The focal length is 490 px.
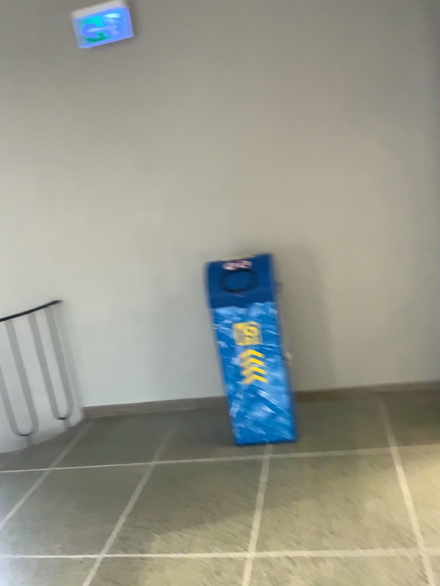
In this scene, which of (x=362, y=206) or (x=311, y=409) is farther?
(x=311, y=409)

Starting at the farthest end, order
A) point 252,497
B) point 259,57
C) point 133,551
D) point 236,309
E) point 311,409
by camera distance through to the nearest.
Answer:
point 311,409
point 259,57
point 236,309
point 252,497
point 133,551

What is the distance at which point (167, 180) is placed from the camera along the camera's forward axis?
317cm

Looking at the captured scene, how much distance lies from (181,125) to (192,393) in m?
1.83

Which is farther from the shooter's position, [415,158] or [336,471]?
[415,158]

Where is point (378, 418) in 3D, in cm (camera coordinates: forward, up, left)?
(291, -76, -94)

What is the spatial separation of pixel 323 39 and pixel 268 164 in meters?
0.75

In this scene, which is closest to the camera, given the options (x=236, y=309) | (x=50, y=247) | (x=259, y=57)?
(x=236, y=309)

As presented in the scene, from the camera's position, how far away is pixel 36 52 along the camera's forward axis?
3133 millimetres

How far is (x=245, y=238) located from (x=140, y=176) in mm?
801

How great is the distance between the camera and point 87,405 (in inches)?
146

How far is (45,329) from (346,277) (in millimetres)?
2180

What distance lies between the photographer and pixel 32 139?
3.27 m

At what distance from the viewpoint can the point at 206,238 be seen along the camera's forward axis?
320 centimetres

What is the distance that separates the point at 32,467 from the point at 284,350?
177 centimetres

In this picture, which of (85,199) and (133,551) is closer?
(133,551)

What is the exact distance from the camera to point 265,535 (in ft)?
6.91

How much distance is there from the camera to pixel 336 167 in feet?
9.62

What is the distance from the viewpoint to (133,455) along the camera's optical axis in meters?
2.98

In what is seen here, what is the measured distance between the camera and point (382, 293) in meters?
3.05

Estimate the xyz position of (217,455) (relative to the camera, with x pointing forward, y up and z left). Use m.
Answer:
(2.81, -0.95, 0.02)

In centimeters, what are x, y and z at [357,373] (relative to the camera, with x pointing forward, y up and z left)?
(322, -54, -90)

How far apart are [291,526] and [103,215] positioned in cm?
223
